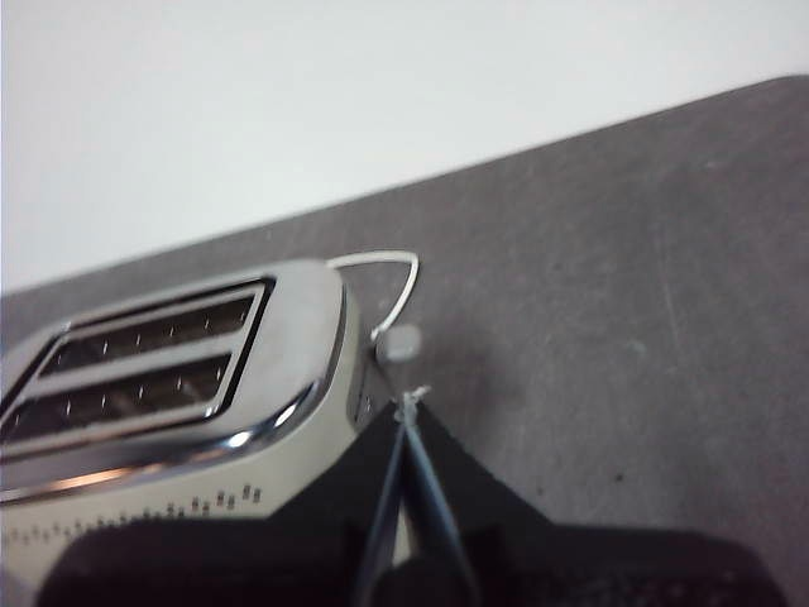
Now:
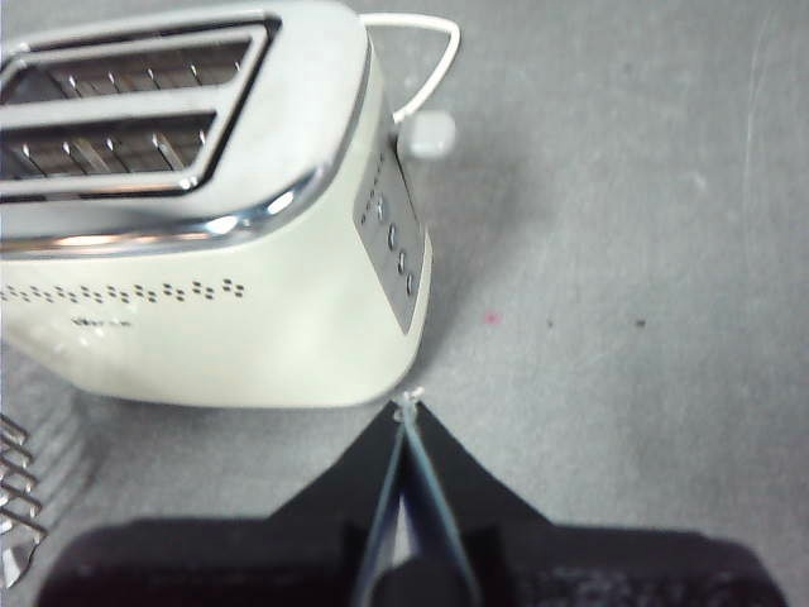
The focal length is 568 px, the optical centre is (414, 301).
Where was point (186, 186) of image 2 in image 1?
[208, 413]
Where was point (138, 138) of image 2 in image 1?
[165, 383]
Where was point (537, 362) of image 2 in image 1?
hidden
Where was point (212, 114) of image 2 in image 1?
[229, 355]
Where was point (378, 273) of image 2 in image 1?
hidden
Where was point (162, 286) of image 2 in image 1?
[190, 501]
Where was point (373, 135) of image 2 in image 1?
[356, 351]
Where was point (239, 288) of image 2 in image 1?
[257, 492]
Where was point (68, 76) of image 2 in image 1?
[103, 344]
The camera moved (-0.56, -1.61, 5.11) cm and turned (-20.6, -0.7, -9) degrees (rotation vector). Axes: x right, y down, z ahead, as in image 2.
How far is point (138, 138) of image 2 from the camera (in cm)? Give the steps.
Same point in image 1: (165, 383)
Lens distortion: small
With the camera's turn undone = (165, 383) rotated by (20.6, 0.7, 9) degrees = (173, 136)
Shift in x = 173 - 138 = 35 px
Pixels from centre = 173 - 414 = -241 px
Depth = (focal length * move right - pixels from centre * move ahead) / shift = (568 * (-0.56) - (-241) * 5.11) / 35 = (-318.08 - (-1231.51)) / 35 = 913.43 / 35 = 26.1 cm
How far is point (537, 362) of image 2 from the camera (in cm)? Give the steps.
Same point in image 1: hidden, so can't triangulate
Depth by eye: about 34.4 cm
